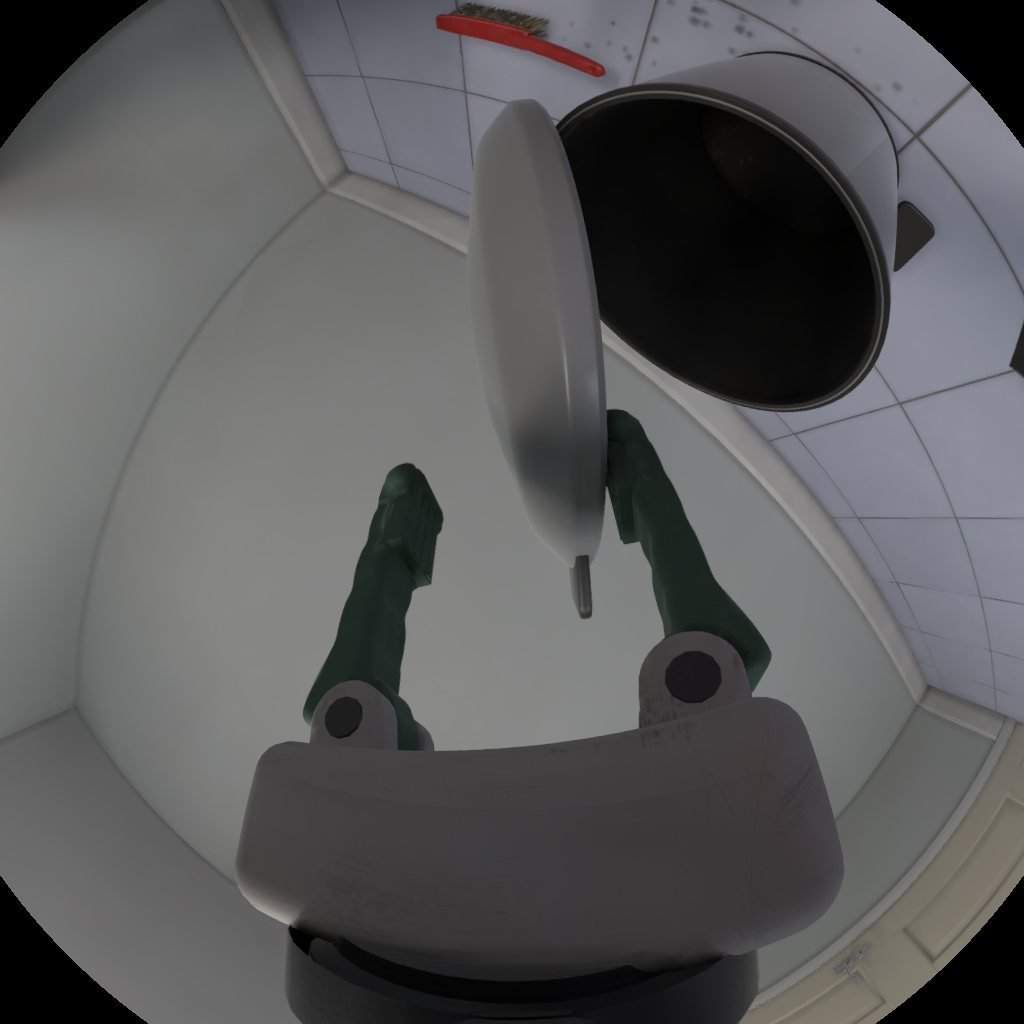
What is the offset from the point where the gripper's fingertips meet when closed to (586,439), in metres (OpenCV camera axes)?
(0.019, -0.004, -0.041)

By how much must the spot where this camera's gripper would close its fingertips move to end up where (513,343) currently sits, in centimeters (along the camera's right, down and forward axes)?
(0.0, -3.0, -4.3)

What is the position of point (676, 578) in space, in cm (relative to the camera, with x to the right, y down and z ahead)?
(3.3, 1.3, 7.0)

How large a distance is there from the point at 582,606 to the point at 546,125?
0.539 ft

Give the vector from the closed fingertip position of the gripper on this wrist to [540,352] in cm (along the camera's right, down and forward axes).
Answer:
(0.7, -2.5, -4.8)

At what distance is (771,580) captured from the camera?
2.548ft

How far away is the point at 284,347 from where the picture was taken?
77.4 centimetres

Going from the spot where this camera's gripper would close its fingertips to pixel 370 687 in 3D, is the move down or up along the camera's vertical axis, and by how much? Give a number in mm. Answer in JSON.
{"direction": "down", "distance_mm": 49}

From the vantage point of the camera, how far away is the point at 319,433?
0.773 m

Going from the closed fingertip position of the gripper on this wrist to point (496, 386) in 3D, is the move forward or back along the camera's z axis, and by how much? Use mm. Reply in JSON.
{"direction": "back", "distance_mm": 19}

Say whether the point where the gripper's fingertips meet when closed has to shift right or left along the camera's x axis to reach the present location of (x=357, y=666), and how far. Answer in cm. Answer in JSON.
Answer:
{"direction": "left", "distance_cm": 3.5}

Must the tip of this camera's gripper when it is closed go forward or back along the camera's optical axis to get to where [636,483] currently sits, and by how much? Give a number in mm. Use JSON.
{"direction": "back", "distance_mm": 41}

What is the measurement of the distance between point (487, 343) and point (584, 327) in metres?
0.044

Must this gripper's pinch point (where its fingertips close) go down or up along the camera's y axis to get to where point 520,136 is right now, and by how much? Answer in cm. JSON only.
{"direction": "up", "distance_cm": 9.0}

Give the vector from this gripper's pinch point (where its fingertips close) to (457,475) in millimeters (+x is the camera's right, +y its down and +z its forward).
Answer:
(-113, -61, 639)

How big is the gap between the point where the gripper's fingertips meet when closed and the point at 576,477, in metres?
0.038

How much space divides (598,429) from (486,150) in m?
0.101

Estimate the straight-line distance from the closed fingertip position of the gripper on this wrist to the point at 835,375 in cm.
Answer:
23.2

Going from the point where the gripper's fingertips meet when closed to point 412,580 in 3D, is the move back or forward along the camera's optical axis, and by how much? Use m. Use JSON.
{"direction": "back", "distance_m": 0.022}

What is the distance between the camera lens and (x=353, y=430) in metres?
0.773
